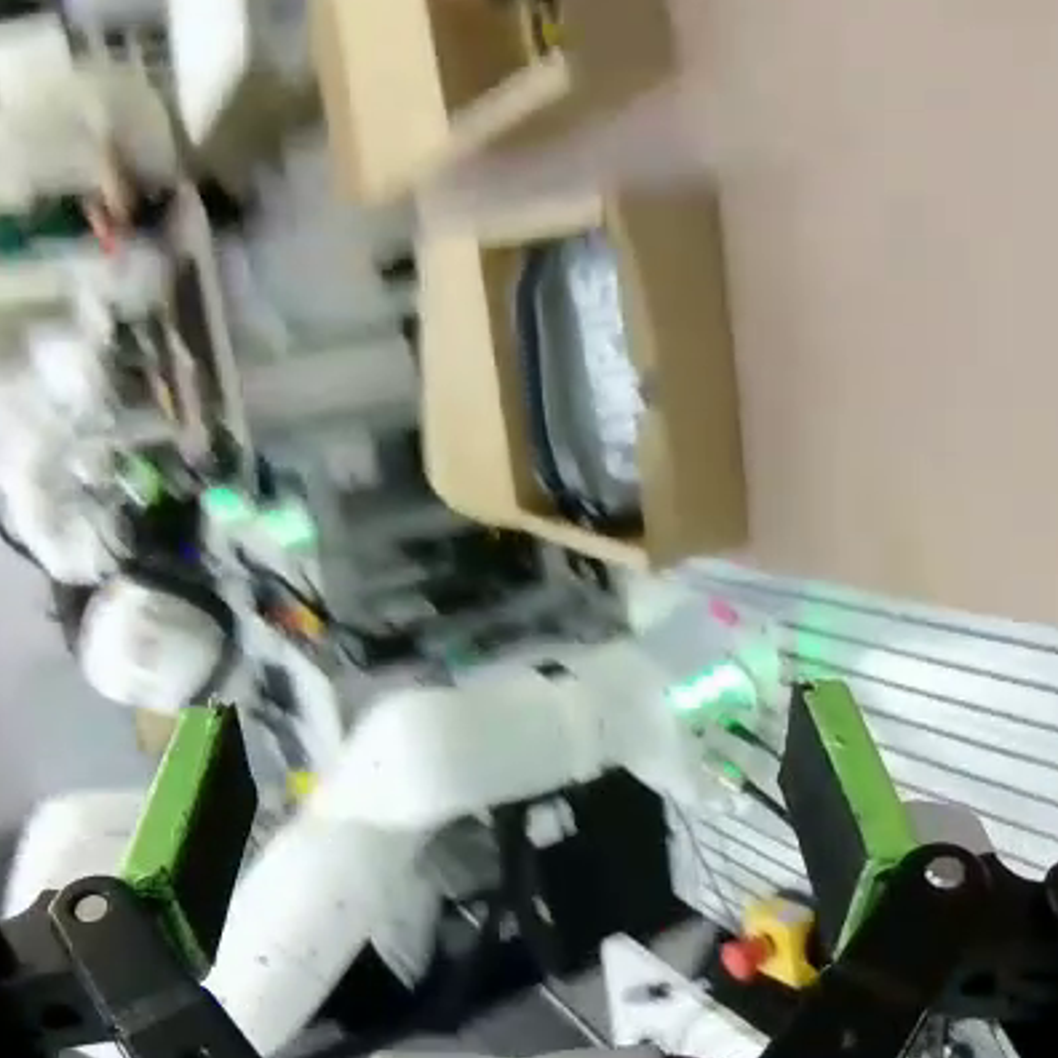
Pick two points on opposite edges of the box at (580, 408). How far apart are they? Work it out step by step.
Actual span ≈ 25.3 cm
Edge pixels: (567, 203), (590, 557)
Span in pixels = sqrt((590 - 567)^2 + (557 - 203)^2) = 355 px
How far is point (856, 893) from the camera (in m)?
0.101
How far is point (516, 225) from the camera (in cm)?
68.7
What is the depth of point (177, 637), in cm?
96.2
